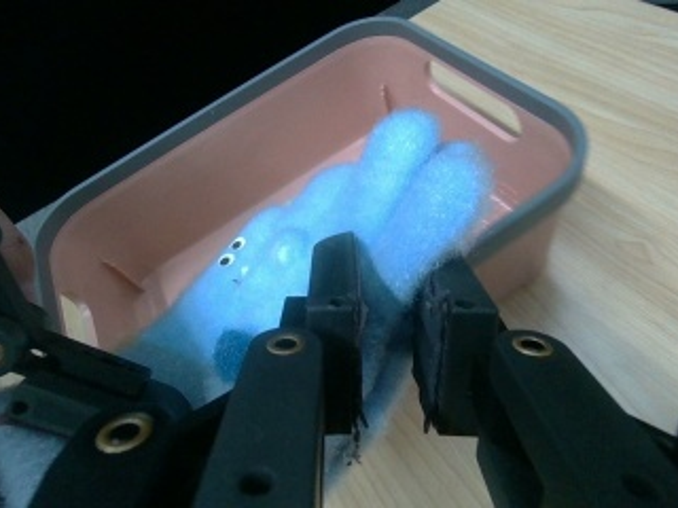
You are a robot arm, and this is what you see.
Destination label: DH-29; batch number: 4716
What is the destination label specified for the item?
DH-29

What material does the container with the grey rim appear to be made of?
Plastic

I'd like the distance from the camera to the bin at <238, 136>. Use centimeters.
31.0 centimetres

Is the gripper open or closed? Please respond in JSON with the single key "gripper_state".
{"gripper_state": "open"}

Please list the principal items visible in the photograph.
Fuzzy blue toy, pink bin with grey rim, wooden table, black gripper

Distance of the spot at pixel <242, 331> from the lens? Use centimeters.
10.2 centimetres

